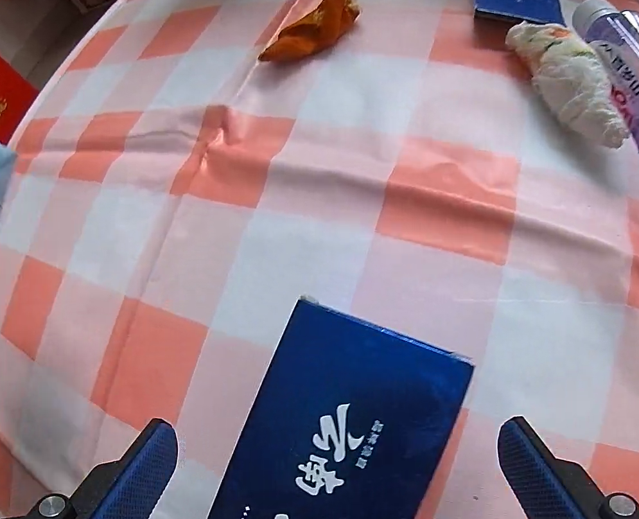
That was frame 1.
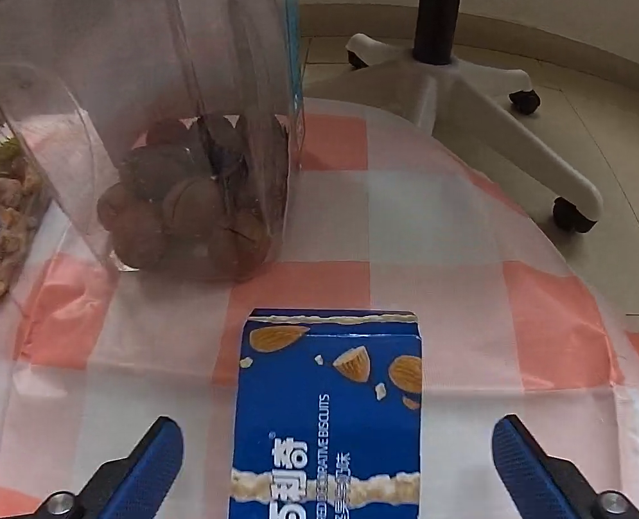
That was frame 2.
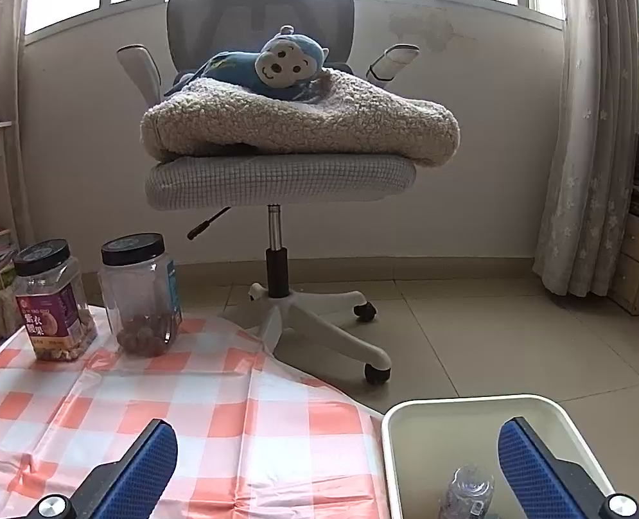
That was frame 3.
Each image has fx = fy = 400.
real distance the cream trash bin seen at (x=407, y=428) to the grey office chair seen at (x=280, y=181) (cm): 39
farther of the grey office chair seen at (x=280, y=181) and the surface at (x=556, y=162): surface at (x=556, y=162)
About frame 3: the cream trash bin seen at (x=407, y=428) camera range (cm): 41
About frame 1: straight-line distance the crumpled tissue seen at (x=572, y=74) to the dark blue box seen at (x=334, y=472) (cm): 19
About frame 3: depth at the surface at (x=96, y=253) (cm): 135
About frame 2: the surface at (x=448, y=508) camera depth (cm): 11
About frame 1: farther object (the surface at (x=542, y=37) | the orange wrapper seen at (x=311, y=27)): orange wrapper seen at (x=311, y=27)
